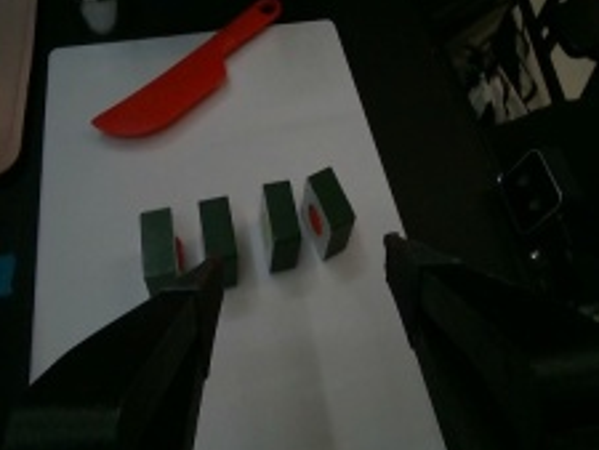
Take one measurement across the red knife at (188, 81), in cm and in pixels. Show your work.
True span: about 19.7 cm
Edge pixels: (111, 137), (280, 15)
Apparent span = sqrt((280 - 111)^2 + (137 - 15)^2) = 208 px
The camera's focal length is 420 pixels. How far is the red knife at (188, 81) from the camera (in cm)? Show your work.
Depth = focal length * true span / apparent span = 420 * 19.7 / 208 = 39.8 cm
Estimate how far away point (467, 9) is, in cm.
77.1
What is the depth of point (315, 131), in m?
0.373
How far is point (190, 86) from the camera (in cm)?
36.9
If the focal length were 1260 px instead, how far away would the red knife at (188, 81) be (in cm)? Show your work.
Depth = focal length * true span / apparent span = 1260 * 19.7 / 208 = 119.3 cm
